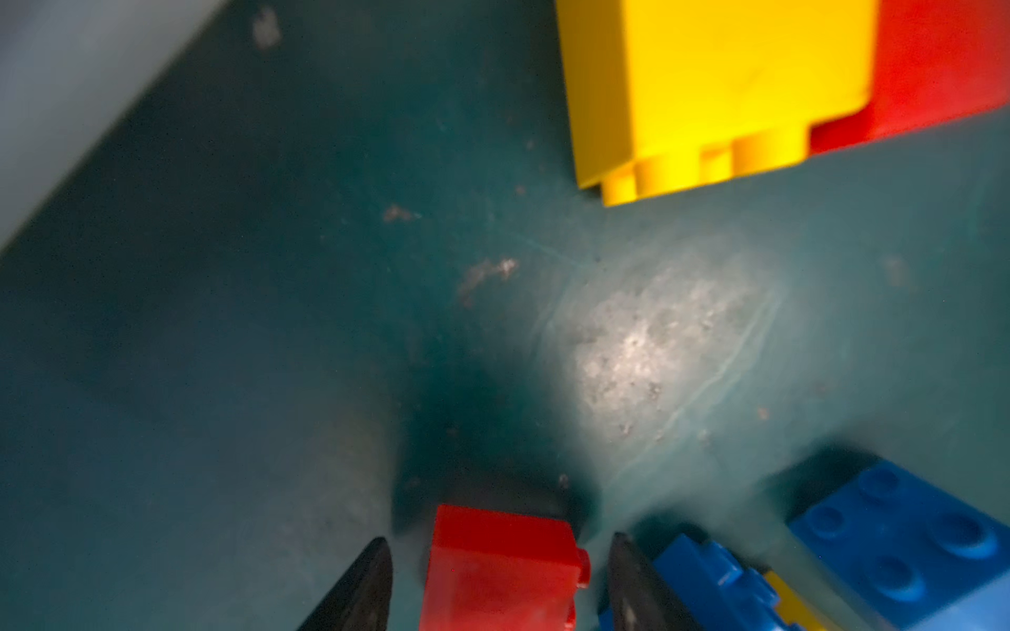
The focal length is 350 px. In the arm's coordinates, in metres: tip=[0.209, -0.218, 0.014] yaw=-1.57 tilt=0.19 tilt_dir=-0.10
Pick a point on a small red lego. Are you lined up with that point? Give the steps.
Small red lego: pixel (503, 568)
Where the gripper would land: (496, 543)
Error right in the image ≈ 0.001 m
Error up in the image ≈ 0.001 m
Image right, in the arm's axes = (cos(yaw), sin(yaw)) = (cos(-1.57), sin(-1.57)) = (0.001, -1.000)
Image up, in the arm's axes = (-sin(yaw), cos(yaw)) = (1.000, 0.001)
Move = error right × image right + error up × image up = 0.001 × (0.001, -1.000) + 0.001 × (1.000, 0.001) = (0.001, -0.001) m
Target = tip + move = (0.209, -0.218) + (0.001, -0.001) = (0.210, -0.219) m
Length of the move = √(0.001² + (-0.001)²) = 0.001 m
Lined up (within 0.02 m)? 0.001 < 0.02, so yes
